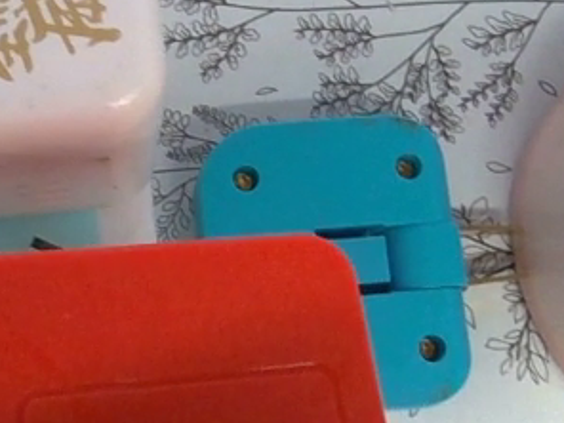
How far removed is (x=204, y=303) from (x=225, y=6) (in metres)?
0.142

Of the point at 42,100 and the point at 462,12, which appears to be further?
the point at 462,12

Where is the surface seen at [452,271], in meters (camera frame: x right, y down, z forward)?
(0.035, 0.013, 0.193)

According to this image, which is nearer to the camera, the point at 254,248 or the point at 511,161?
the point at 254,248

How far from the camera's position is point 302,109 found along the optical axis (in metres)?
0.209

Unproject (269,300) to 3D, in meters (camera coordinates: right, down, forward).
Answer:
(-0.002, 0.009, 0.084)

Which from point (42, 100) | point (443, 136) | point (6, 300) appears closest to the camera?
point (6, 300)

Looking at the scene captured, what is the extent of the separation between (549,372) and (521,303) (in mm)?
17

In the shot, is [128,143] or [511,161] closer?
[128,143]

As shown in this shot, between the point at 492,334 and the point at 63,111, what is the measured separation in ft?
0.434

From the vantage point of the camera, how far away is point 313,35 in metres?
0.213

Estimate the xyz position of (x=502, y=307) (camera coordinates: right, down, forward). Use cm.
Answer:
(4.9, 2.3, 20.9)

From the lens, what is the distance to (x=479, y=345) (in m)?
0.206

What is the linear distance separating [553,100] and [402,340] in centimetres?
7.5

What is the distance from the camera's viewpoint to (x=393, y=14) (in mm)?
218

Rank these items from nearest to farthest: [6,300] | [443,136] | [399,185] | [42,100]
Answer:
1. [6,300]
2. [42,100]
3. [399,185]
4. [443,136]

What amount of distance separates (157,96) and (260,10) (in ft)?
0.342

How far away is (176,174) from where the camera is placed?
0.200 meters

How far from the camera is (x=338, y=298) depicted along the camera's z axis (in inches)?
3.41

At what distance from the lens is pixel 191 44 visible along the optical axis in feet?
0.678

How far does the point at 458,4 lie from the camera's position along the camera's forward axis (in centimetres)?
22.2

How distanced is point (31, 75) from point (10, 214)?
50mm

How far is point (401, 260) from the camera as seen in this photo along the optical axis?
0.191m
